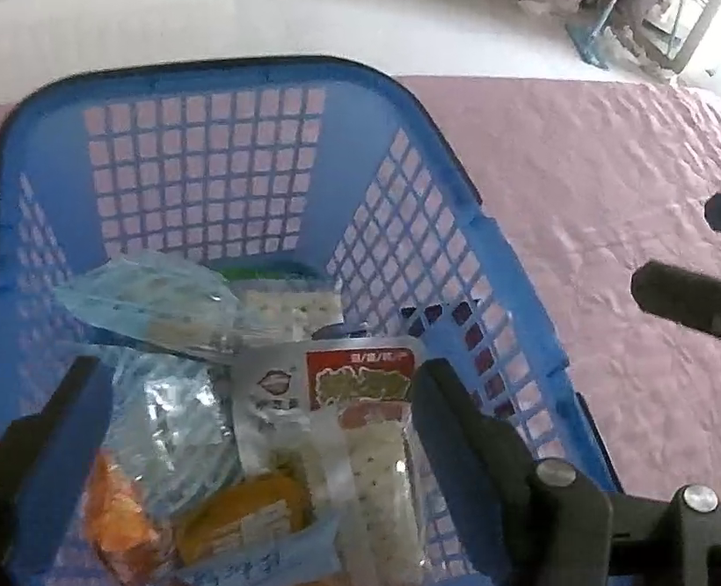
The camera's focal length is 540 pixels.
Is it the point at [487, 89] or the blue basket at [161, 177] that's farther from the camera?
The point at [487, 89].

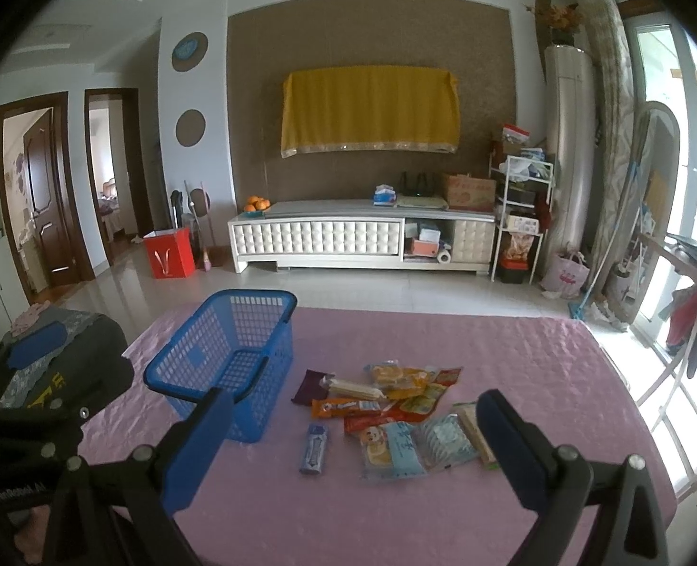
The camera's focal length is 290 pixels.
Is it the dark purple bar at [306, 385] or the point at [578, 138] that's farther from the camera?
The point at [578, 138].

